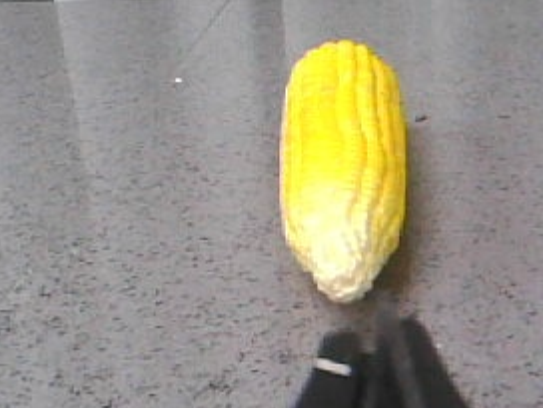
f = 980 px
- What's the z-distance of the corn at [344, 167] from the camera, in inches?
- 12.9 inches.
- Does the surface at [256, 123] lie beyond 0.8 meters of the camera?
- Nope.
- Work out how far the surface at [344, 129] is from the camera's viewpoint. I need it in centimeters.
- 34.9 centimeters.
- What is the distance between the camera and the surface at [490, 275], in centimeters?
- 33.5 centimeters.
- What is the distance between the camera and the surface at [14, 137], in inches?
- 19.7 inches.
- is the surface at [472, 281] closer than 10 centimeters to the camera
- Nope.
